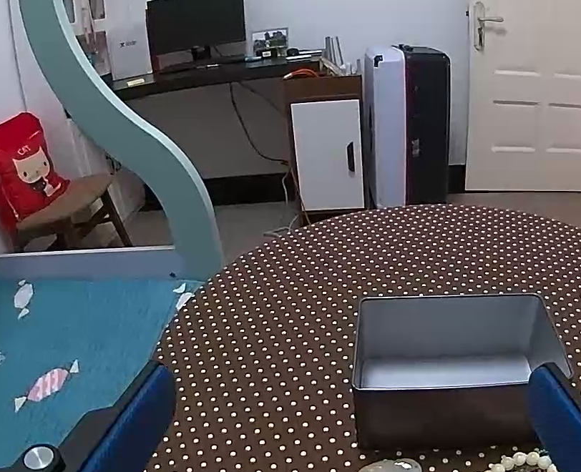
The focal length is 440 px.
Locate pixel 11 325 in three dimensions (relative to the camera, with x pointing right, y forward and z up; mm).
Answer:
(-706, 919, -215)

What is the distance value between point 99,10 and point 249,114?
1.050 meters

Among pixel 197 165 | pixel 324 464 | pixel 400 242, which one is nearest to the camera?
pixel 324 464

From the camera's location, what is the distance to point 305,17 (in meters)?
2.009

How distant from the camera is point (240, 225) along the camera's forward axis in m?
2.261

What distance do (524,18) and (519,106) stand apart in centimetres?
46.6

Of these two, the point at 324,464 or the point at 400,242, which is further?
the point at 400,242

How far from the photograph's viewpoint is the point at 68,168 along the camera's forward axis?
1945 mm

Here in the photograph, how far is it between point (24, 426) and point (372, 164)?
1632 millimetres

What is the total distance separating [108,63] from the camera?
7.045 feet

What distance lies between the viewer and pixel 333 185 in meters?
1.792

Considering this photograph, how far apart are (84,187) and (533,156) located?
7.320 feet

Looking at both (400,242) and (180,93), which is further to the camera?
(180,93)

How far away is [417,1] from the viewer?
74.80 inches

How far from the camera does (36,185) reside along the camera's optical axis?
161.7cm

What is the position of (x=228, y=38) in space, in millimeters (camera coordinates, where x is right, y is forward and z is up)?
(-333, 2035, 979)

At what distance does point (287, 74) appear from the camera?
1609mm

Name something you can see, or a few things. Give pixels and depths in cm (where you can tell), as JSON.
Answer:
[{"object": "tin box", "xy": [452, 377]}, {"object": "dotted table", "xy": [280, 297], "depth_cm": 46.1}]
